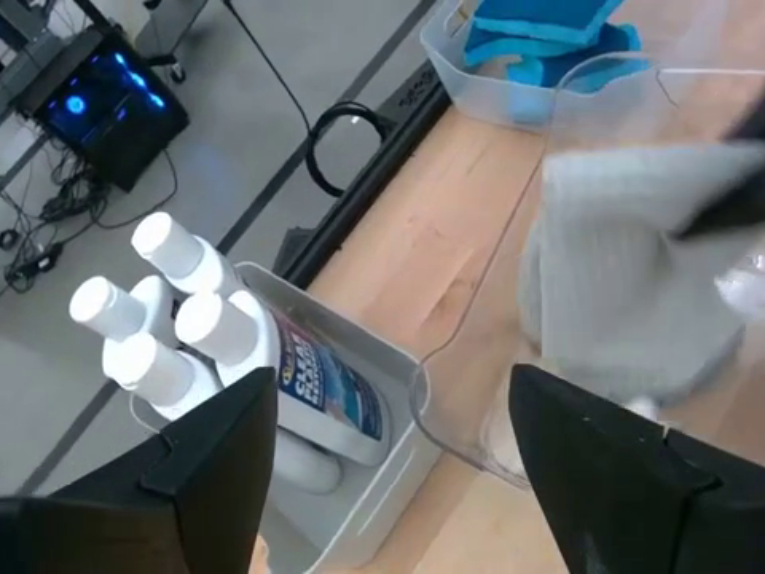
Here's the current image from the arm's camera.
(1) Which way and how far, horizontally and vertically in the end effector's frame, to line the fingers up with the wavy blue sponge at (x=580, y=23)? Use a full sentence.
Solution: The in-plane displacement from the gripper axis to the wavy blue sponge at (x=580, y=23) amounts to 16.5 cm right and 11.3 cm up.
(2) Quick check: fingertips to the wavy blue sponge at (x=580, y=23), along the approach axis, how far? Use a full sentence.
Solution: The wavy blue sponge at (x=580, y=23) lies ahead of the gripper tips, along the gripper axis, by 32.8 cm.
